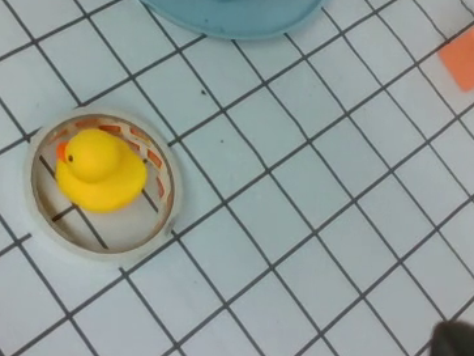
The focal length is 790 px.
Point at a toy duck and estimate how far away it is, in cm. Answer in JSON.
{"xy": [99, 176], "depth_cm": 42.3}
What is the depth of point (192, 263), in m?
0.464
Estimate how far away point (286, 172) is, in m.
0.509
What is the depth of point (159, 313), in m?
0.446
